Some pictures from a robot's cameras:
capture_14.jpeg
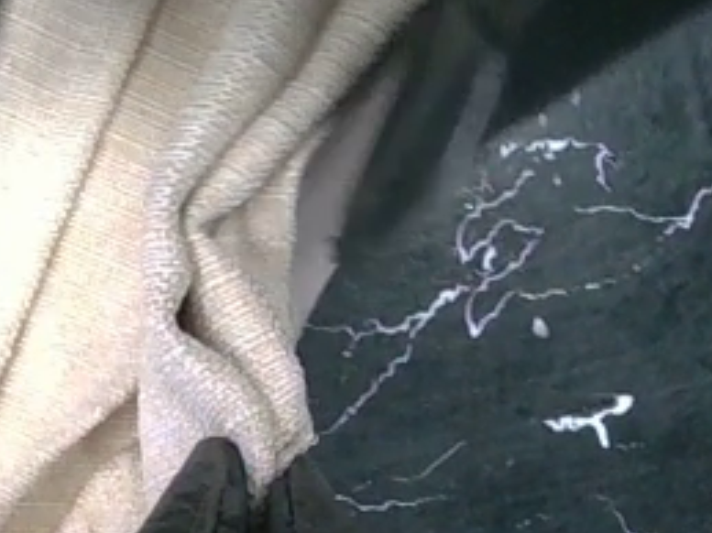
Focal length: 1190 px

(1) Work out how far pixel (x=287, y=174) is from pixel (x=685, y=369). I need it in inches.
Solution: 3.7 inches
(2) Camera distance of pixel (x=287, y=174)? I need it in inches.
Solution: 6.2 inches
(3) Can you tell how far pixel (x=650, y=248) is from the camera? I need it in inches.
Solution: 8.3 inches
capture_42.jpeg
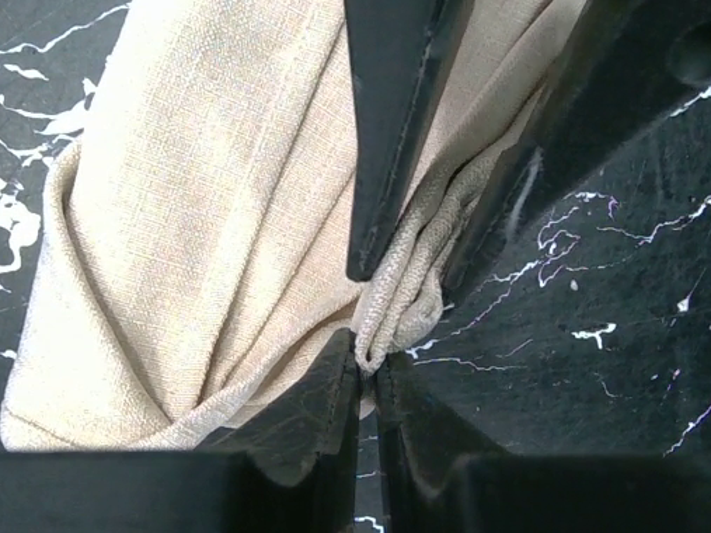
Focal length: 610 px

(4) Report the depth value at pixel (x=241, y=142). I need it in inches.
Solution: 7.0 inches
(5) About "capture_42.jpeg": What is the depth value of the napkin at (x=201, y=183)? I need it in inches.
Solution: 6.9 inches
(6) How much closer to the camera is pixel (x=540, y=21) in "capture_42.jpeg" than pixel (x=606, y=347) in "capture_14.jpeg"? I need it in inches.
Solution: 1.8 inches
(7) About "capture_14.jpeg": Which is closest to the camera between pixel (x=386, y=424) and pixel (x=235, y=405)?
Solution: pixel (x=235, y=405)
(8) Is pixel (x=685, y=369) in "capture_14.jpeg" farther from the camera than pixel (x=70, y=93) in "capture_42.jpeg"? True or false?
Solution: true
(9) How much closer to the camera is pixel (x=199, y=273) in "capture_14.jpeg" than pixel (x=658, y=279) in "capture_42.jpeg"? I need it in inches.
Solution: 2.6 inches
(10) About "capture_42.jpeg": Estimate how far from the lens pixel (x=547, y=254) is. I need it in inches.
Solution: 8.1 inches
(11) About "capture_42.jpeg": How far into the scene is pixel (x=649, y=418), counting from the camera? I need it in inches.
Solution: 8.6 inches
